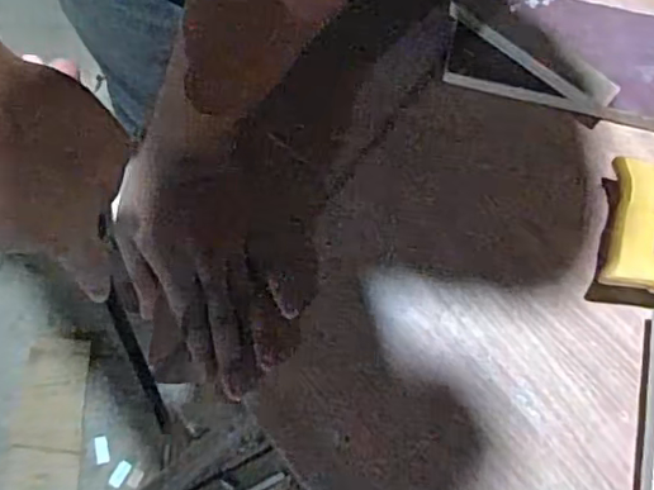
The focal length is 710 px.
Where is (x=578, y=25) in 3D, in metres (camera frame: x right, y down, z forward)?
(0.199, -0.174, 0.559)

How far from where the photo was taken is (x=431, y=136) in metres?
0.548

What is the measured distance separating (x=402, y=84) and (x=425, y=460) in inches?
10.87

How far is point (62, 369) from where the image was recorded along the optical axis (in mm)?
1208

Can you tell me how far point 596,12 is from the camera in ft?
1.860

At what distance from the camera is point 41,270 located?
1.251m

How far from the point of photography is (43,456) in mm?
1175

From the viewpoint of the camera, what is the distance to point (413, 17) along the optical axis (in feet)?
1.807

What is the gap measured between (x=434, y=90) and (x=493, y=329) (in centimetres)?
18.7

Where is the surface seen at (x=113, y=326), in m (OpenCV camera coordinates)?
(-0.362, 0.136, 1.210)

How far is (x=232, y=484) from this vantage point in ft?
3.830

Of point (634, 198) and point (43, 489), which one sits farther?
point (43, 489)

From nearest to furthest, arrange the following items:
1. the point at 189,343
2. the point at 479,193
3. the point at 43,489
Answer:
the point at 189,343, the point at 479,193, the point at 43,489

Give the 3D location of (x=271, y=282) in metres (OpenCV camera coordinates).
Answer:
(-0.039, 0.026, 0.503)

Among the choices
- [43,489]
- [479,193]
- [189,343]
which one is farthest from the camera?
[43,489]

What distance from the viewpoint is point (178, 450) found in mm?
1182

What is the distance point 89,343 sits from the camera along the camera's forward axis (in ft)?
3.953

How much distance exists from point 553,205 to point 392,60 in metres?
0.165

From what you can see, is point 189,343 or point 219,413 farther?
point 219,413

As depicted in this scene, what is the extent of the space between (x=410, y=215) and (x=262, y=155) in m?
0.120

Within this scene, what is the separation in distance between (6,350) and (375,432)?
93.6 cm

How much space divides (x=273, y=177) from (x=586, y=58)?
258mm

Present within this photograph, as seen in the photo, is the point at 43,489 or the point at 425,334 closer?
the point at 425,334
